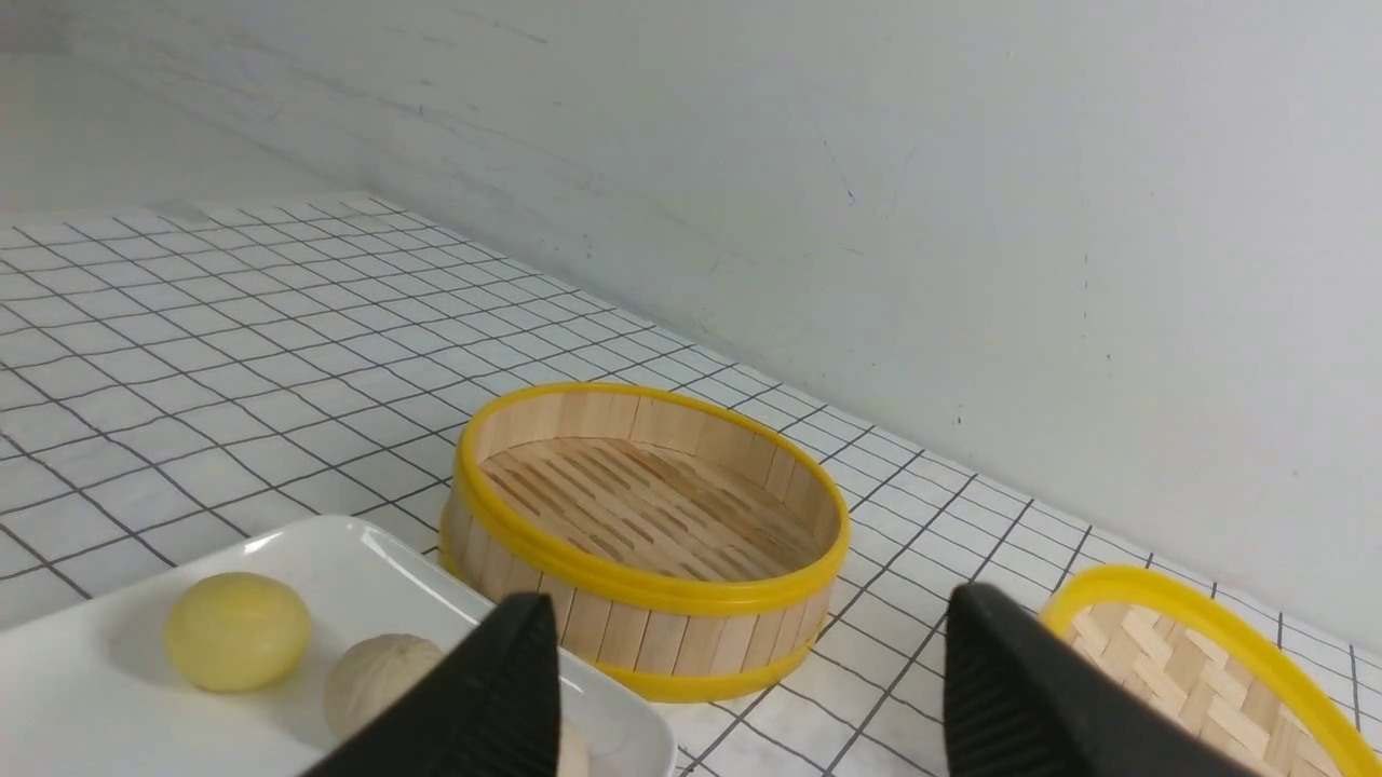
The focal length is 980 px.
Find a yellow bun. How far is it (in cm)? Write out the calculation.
Location: (238, 629)
Edges: (236, 572), (236, 691)
Apparent span = 691 − 572 = 119 px
Physical span ≈ 4.9 cm
Depth = focal length × physical span / apparent span = 980 × 4.9 / 119 = 40.4 cm
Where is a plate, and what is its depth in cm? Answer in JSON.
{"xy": [103, 713], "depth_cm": 38.2}
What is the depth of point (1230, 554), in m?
0.74
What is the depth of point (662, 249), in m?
0.95
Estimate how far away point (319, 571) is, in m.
0.48
